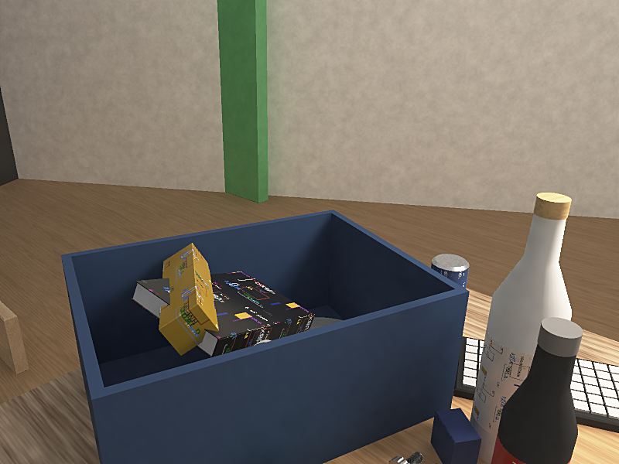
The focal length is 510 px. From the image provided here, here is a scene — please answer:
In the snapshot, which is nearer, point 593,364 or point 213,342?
point 213,342

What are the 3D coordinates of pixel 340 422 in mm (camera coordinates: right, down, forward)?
(33, 206, 552)

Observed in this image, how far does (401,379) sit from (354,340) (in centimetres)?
9.9

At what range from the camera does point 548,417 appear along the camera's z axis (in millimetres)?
408

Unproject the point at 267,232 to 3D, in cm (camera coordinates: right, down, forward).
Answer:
(-6.3, 0.1, 76.6)

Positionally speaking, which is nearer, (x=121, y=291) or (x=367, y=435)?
(x=367, y=435)

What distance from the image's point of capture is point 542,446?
16.16 inches

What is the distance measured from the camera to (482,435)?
0.565 meters

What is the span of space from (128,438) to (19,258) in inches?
95.31

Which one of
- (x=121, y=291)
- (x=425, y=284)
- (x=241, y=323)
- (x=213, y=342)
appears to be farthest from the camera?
(x=121, y=291)

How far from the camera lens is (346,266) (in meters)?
0.796

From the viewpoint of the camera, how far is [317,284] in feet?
2.778

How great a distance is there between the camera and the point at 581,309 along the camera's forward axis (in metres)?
2.164

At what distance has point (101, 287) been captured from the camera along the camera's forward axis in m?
0.673

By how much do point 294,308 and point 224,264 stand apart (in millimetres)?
139

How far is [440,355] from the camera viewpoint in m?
0.596

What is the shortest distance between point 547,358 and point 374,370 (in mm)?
195

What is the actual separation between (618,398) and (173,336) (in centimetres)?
55.7

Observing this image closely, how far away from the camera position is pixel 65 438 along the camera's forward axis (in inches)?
23.12

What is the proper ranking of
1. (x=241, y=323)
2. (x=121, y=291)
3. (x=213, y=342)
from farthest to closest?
(x=121, y=291), (x=241, y=323), (x=213, y=342)

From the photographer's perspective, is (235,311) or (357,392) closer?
(357,392)

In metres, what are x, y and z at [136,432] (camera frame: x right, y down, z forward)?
(-0.146, 0.169, 0.432)

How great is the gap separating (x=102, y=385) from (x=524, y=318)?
0.386 m
